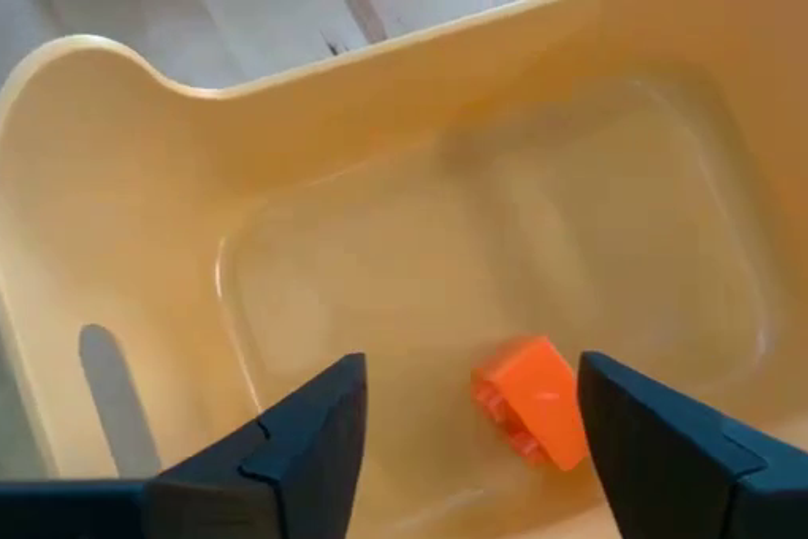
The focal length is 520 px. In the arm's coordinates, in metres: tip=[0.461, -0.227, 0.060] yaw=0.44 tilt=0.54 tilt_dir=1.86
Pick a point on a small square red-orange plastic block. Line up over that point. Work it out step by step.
Small square red-orange plastic block: at (523, 381)
Spot straight below the gripper: (444, 374)
Offset right in the image ≈ 0.018 m
Offset up in the image ≈ -0.002 m
Image right, in the arm's axes = (cos(yaw), sin(yaw)) = (cos(0.44), sin(0.44)) = (0.905, 0.426)
Image up, in the arm's axes = (-sin(yaw), cos(yaw)) = (-0.426, 0.905)
Move = offset right × image right + offset up × image up = 0.018 × (0.905, 0.426) + (-0.002) × (-0.426, 0.905) = (0.017, 0.006) m
Target = tip + move = (0.461, -0.227) + (0.017, 0.006) = (0.478, -0.221) m
Length of the move = √(0.017² + 0.006²) = 0.018 m
Lined up to begin with (within 0.02 m)? 0.018 < 0.02, so yes
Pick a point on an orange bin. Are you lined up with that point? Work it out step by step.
Orange bin: at (594, 175)
Spot straight below the gripper: (444, 374)
Offset right in the image ≈ 0.054 m
Offset up in the image ≈ 0.071 m
Image right, in the arm's axes = (cos(yaw), sin(yaw)) = (cos(0.44), sin(0.44)) = (0.905, 0.426)
Image up, in the arm's axes = (-sin(yaw), cos(yaw)) = (-0.426, 0.905)
Move = offset right × image right + offset up × image up = 0.054 × (0.905, 0.426) + 0.071 × (-0.426, 0.905) = (0.019, 0.087) m
Target = tip + move = (0.461, -0.227) + (0.019, 0.087) = (0.480, -0.140) m
Length of the move = √(0.019² + 0.087²) = 0.089 m
Lined up (within 0.02 m)? 0.089 ≥ 0.02, so no
